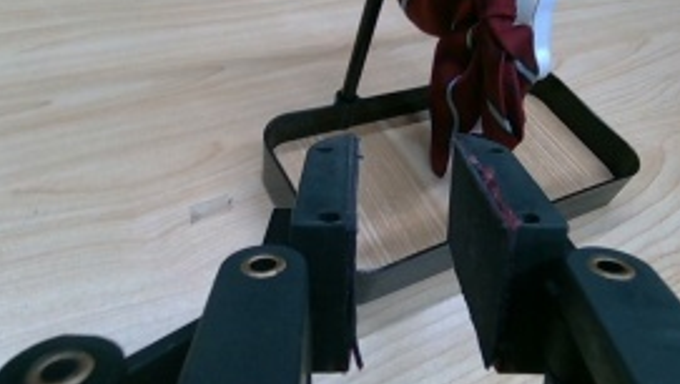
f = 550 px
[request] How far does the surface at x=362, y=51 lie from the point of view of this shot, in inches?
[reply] 10.4 inches
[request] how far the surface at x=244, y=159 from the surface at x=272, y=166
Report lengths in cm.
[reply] 3.5 centimeters
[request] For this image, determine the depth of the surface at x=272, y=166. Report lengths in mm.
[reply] 263 millimeters
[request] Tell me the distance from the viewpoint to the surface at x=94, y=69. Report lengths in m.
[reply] 0.316 meters
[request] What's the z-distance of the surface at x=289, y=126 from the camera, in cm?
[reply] 28.2 centimeters
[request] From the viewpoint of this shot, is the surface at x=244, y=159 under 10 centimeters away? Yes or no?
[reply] no
